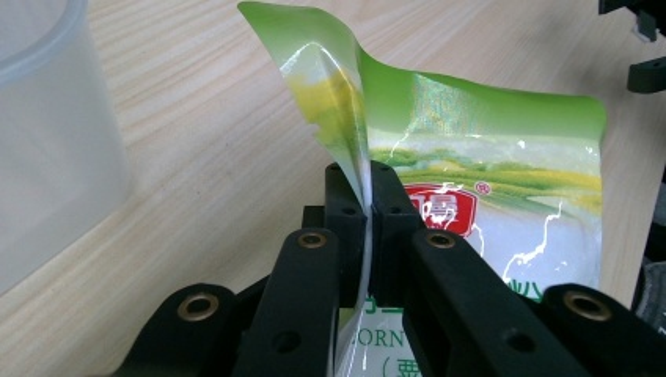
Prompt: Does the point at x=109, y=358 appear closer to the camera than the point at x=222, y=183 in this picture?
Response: yes

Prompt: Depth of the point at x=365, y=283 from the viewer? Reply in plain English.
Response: I'd estimate 8.9 centimetres.

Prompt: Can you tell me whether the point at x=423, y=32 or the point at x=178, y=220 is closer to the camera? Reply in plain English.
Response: Going with the point at x=178, y=220.

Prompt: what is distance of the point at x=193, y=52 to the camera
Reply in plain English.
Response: Maybe 18.5 centimetres.

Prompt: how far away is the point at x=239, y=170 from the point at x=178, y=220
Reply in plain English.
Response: I get 3.6 centimetres.

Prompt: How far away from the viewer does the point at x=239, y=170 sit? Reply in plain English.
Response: About 16.4 centimetres from the camera.

